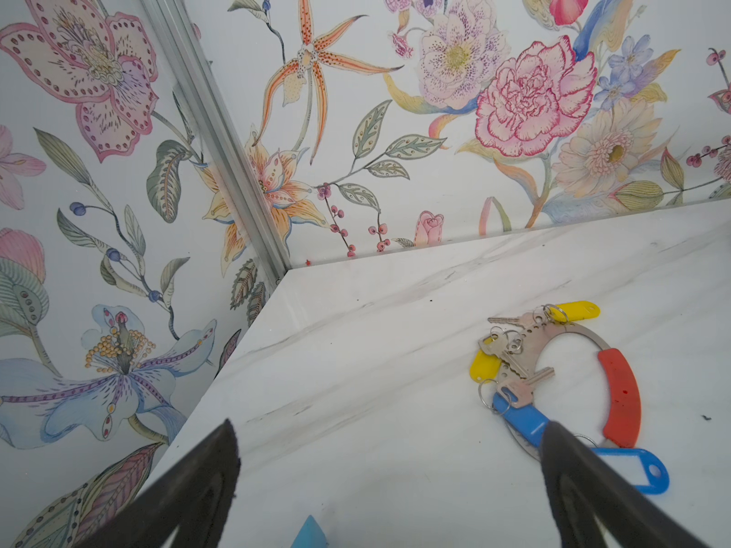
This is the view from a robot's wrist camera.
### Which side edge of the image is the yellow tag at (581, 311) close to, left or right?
Right

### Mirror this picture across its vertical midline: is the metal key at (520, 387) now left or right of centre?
Left

